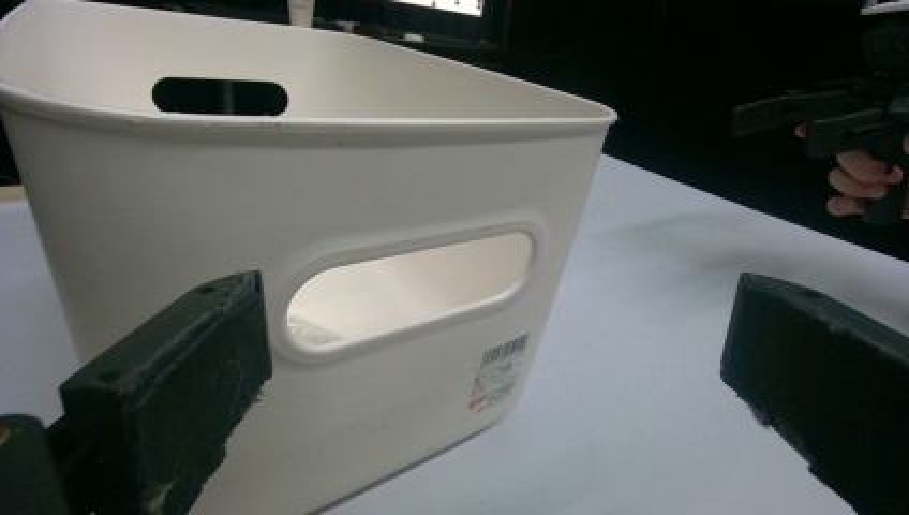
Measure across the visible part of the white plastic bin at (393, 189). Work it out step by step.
Actual size ≈ 16.0 cm
Edge pixels: (43, 245), (548, 306)
Size in the image = √((548 − 43)² + (306 − 245)²) = 509 px
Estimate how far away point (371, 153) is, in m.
0.11
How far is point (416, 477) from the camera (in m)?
0.19
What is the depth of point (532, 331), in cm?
19.7
